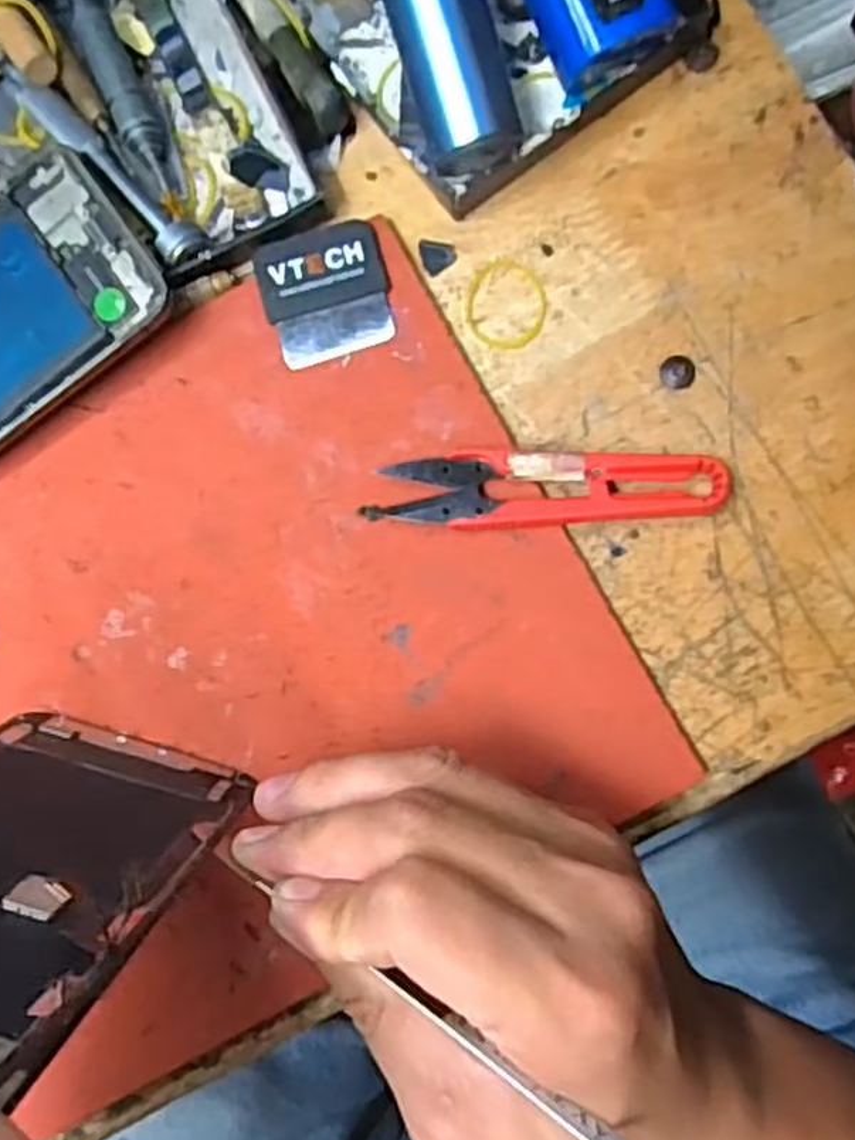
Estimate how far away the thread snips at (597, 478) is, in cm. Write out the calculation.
Edge pixels: (358, 509), (722, 507)
Real size: about 11.0 cm
Size in pixels = sqrt((722 - 358)^2 + (509 - 507)^2) = 364 px
Focal length: about 960 px
Distance = focal length * real size / size in pixels = 960 * 11.0 / 364 = 29.0 cm
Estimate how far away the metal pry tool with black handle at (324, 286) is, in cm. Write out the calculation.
Edge pixels: (306, 232), (345, 357)
Real size: about 4.1 cm
Size in pixels = sqrt((345 - 306)^2 + (357 - 232)^2) = 131 px
Distance = focal length * real size / size in pixels = 960 * 4.1 / 131 = 30.0 cm
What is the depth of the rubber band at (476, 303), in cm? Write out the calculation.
Edge pixels: (505, 257), (505, 352)
Real size: about 3.0 cm
Size in pixels = 352 - 257 = 95 px
Distance = focal length * real size / size in pixels = 960 * 3.0 / 95 = 30.3 cm
